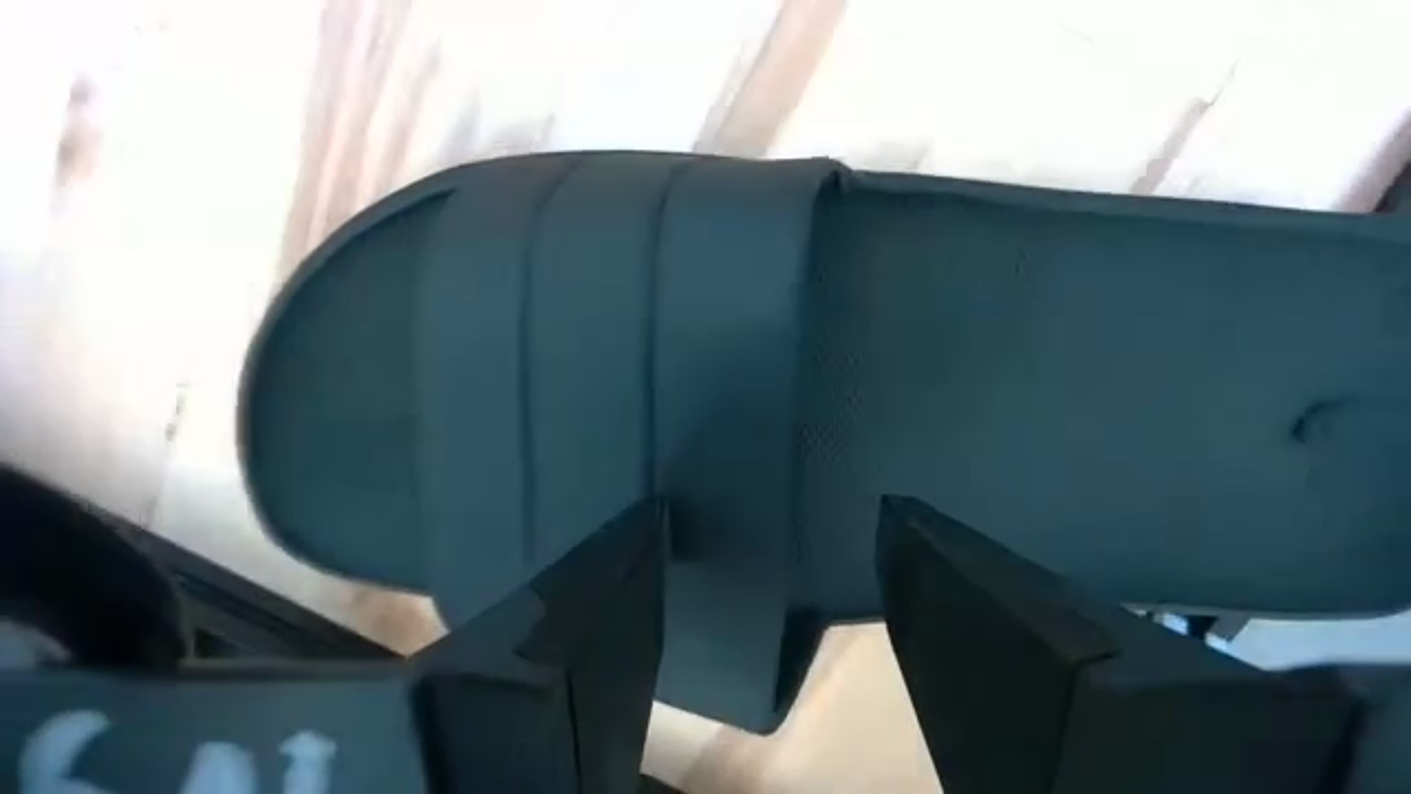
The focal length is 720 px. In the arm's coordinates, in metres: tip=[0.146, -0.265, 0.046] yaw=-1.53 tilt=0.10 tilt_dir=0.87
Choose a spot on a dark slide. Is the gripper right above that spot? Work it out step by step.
Dark slide: at (882, 376)
Where the gripper would land: (776, 527)
Error right in the picture ≈ 0.019 m
Error up in the picture ≈ 0.018 m
Picture right, in the arm's axes = (cos(yaw), sin(yaw)) = (cos(-1.53), sin(-1.53)) = (0.041, -0.999)
Picture up, in the arm's axes = (-sin(yaw), cos(yaw)) = (0.999, 0.041)
Move = error right * picture right + error up * picture up = 0.019 * (0.041, -0.999) + 0.018 * (0.999, 0.041) = (0.019, -0.018) m
Goal = tip + move = (0.146, -0.265) + (0.019, -0.018) = (0.165, -0.283) m
Length of the move = sqrt(0.019^2 + (-0.018)^2) = 0.026 m
Lined up (within 0.02 m)? 0.026 >= 0.02, so no
